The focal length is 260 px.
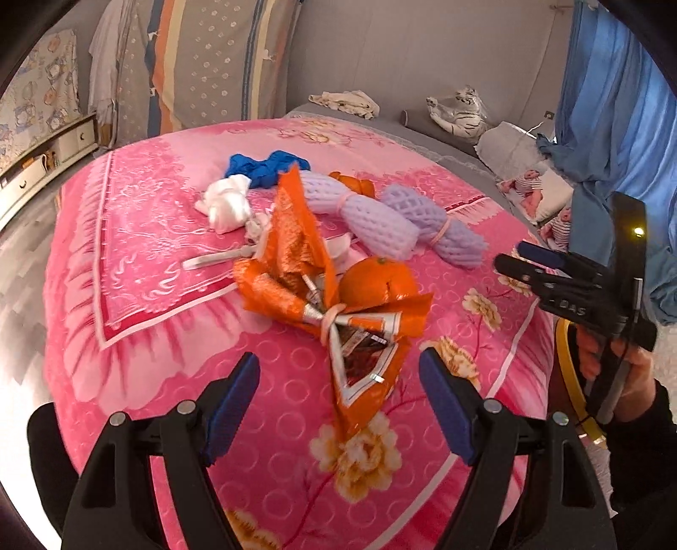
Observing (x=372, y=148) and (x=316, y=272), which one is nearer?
(x=316, y=272)

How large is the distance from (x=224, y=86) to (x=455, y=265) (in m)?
2.081

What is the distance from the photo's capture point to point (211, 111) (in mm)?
1490

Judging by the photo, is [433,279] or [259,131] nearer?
[433,279]

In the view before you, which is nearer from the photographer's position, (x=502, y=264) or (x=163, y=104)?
(x=502, y=264)

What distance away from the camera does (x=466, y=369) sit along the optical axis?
16.3 cm

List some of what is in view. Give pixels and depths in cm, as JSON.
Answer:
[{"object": "pink bed", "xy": [140, 262], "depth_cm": 16.6}, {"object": "orange wrapper", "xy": [295, 258], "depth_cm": 14.1}]

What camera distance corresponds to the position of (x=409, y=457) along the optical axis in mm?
113

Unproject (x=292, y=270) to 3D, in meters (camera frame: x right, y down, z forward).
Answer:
(-0.026, -0.009, 0.140)

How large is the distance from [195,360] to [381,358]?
0.108m

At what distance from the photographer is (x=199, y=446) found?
0.057 metres

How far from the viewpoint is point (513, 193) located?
1135 millimetres

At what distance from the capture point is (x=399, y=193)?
240 mm

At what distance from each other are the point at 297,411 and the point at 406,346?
2.99 inches

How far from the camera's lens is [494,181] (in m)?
1.334

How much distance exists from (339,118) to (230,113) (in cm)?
89.8

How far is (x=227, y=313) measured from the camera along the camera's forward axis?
159 mm

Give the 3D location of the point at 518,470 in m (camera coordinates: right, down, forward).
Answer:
(0.124, 0.126, 0.113)
